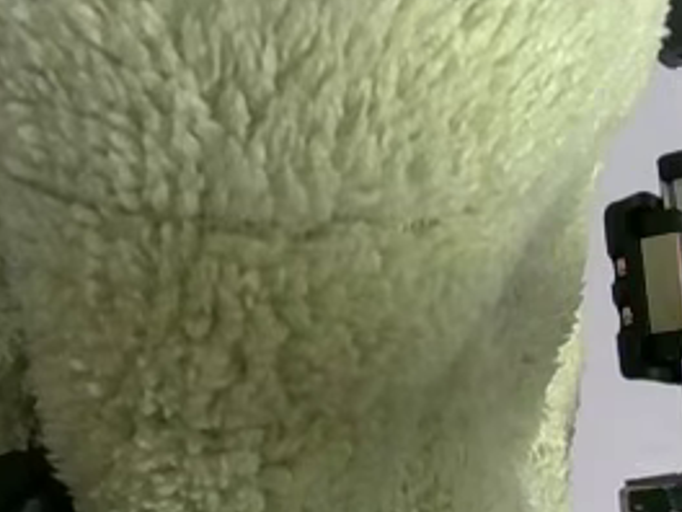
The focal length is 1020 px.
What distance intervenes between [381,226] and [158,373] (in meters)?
0.019

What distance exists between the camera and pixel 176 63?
0.066 m

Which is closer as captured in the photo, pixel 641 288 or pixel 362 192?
pixel 362 192

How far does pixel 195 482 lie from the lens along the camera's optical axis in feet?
0.238

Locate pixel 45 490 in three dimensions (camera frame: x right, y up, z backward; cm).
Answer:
(-2.2, -1.7, -7.5)

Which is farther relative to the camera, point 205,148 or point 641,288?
point 641,288

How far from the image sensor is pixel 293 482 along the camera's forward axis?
0.241ft

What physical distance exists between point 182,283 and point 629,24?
3.8 centimetres

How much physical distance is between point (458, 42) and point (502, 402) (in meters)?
0.028

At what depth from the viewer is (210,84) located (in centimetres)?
6.6

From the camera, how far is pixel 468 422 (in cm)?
7.9

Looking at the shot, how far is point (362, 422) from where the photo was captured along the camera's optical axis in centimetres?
7.4

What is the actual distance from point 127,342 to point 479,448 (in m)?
0.029

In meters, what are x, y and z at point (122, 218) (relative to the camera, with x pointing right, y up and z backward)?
(-0.015, 0.002, -0.070)

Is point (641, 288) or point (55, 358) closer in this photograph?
point (55, 358)

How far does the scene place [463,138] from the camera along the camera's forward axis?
7.1cm

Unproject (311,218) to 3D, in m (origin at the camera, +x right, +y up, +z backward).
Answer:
(-0.002, 0.002, -0.069)

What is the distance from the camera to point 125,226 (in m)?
0.070

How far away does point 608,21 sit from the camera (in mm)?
77
